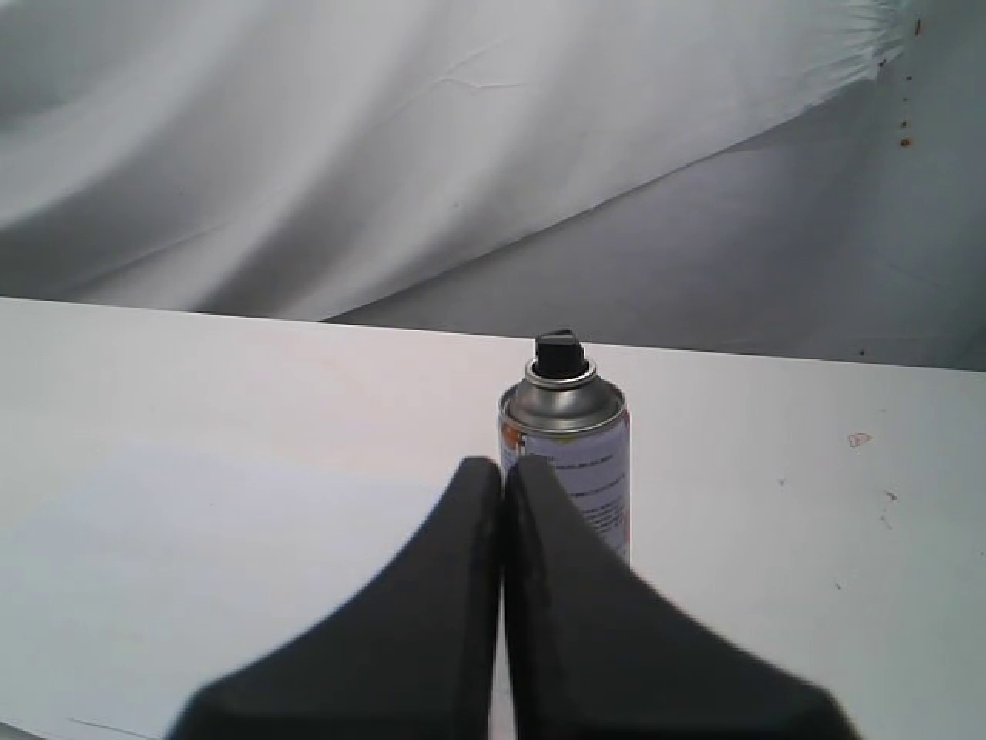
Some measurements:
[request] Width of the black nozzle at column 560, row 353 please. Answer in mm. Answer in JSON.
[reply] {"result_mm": 21}
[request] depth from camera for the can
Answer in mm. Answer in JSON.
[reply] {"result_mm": 323}
